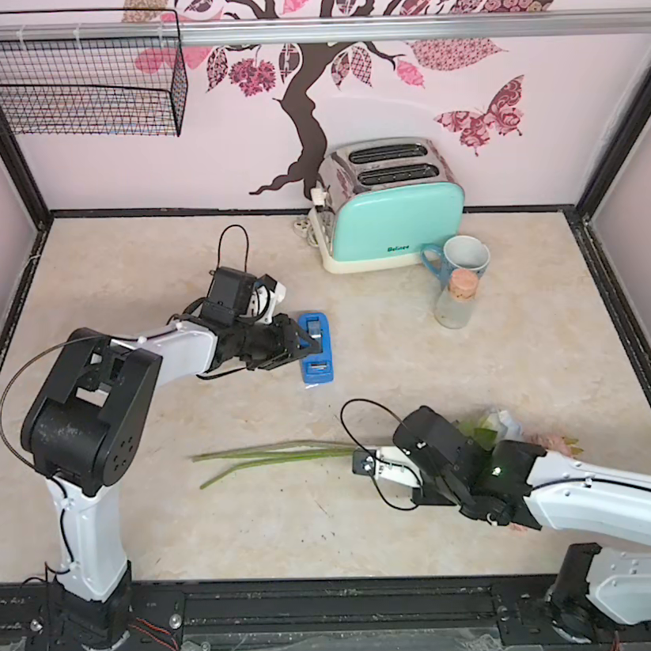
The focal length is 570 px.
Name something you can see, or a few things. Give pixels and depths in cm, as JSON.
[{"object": "black wire basket", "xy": [37, 76], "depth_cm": 96.3}, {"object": "blue floral mug", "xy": [468, 251], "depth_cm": 105.8}, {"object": "mint green toaster", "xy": [377, 202], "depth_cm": 100.4}, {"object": "black base rail", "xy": [493, 618], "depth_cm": 75.7}]
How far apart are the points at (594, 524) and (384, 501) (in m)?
0.254
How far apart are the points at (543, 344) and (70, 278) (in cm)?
89.6
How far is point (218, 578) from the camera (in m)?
0.798
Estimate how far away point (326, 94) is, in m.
1.078
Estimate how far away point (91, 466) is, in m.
0.511
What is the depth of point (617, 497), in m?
0.523
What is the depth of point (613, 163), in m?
1.149
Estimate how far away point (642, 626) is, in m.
0.741
